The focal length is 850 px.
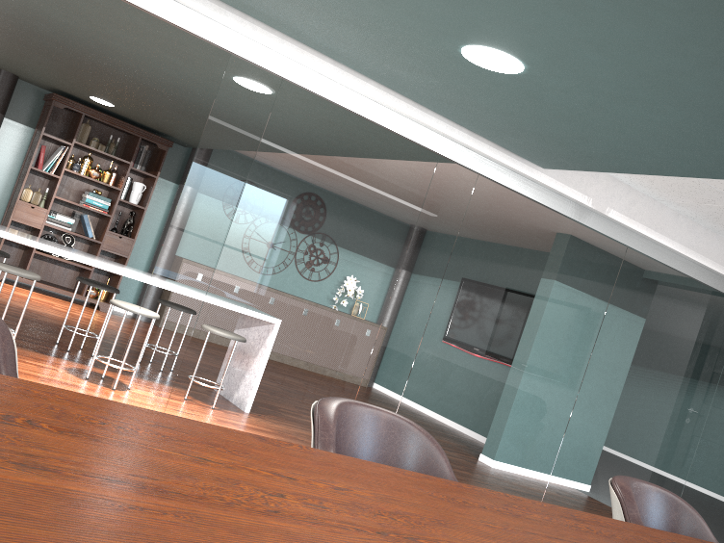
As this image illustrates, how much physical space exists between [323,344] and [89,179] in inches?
217

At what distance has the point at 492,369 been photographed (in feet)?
16.2

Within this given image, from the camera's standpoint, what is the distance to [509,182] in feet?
15.6

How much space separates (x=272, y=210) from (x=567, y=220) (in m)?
1.91

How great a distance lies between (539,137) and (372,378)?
4.92 feet

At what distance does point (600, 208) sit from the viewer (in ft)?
16.6

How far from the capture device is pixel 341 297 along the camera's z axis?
14.2 ft

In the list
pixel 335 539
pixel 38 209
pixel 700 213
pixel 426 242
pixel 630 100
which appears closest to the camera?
pixel 335 539

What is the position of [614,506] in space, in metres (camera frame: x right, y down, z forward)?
(0.75, 0.70, 2.57)

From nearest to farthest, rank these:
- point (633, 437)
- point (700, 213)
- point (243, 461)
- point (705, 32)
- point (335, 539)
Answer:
point (335, 539), point (243, 461), point (705, 32), point (700, 213), point (633, 437)

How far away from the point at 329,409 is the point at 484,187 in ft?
9.54

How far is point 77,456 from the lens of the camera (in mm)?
1028

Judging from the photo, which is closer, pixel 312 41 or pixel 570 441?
pixel 312 41

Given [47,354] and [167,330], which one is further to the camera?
[47,354]

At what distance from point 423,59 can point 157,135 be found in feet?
20.0

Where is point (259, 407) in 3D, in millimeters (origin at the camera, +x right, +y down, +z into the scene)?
(-504, 669, 4190)

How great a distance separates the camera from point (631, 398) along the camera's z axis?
5.56m

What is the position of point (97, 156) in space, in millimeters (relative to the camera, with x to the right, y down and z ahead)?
(-2891, -1258, 9235)

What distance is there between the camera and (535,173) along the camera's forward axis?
15.6 ft

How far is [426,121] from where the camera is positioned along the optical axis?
14.2ft

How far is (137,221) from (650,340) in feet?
18.9

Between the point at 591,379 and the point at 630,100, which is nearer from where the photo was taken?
the point at 630,100

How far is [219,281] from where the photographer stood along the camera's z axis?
157 inches
